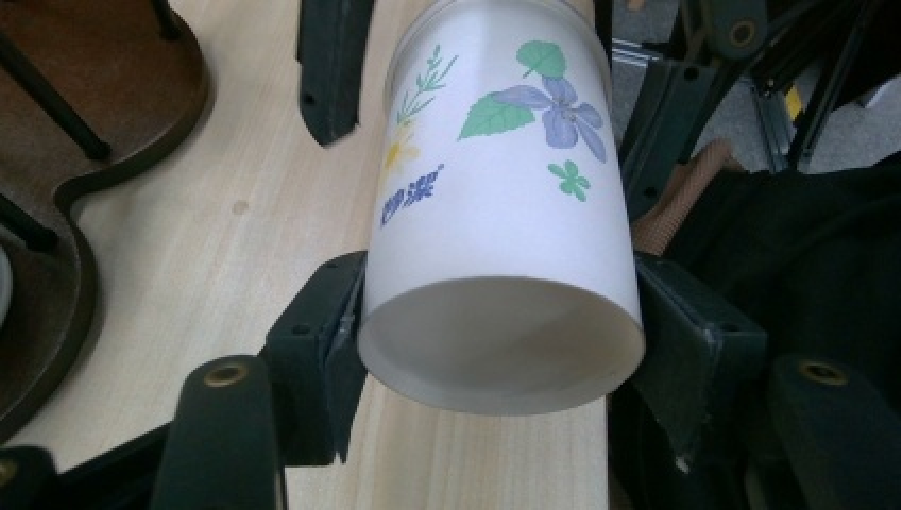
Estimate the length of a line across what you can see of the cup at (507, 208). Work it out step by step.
Real size ≈ 4.3 cm
Endpoints: (375, 208), (625, 208)
Apparent size = 625 - 375 = 250 px
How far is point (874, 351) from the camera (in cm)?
19.5
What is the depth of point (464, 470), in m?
0.154
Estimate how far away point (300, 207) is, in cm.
18.4
